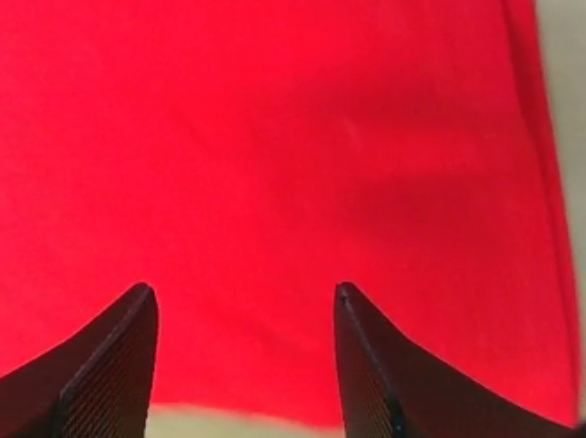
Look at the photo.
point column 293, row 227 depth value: 21.5 centimetres
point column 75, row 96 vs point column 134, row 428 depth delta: 10.2 centimetres
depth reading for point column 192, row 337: 24.9 centimetres
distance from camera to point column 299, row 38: 19.0 centimetres
